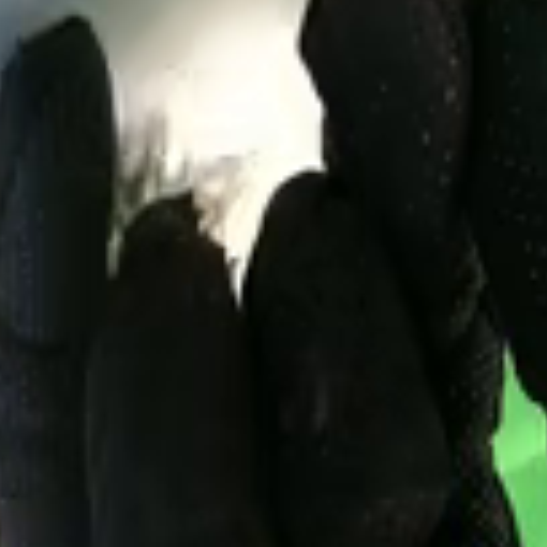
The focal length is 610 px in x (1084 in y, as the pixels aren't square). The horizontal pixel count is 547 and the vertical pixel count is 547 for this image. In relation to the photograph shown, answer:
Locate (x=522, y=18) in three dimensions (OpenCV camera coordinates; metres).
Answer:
(0.028, -0.016, 0.067)

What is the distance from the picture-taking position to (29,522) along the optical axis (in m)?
0.087

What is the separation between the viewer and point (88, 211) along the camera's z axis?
0.089 metres

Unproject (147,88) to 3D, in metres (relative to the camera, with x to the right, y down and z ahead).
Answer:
(-0.028, -0.023, 0.133)

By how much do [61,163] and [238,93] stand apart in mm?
88

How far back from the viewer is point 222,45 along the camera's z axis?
13.9cm

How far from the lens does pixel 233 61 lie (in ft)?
0.492

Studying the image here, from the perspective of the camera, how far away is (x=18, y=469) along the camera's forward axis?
0.290ft

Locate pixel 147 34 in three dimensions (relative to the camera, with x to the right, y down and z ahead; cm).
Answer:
(-2.4, -2.6, 11.5)

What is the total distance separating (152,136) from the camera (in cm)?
15.5

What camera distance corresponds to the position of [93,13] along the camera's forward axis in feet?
0.321

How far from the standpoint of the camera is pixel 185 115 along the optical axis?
15.9cm

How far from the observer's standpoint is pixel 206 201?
22.6 centimetres
